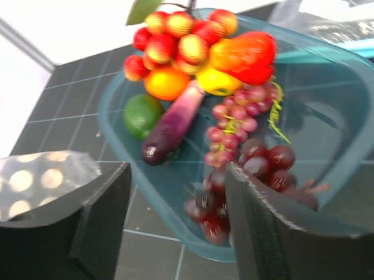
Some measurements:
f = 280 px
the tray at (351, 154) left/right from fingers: Right: 14.2 cm
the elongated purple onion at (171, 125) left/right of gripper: Left
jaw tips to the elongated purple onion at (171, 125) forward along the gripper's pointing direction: 17.4 cm
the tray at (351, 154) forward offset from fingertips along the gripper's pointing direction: 5.4 cm
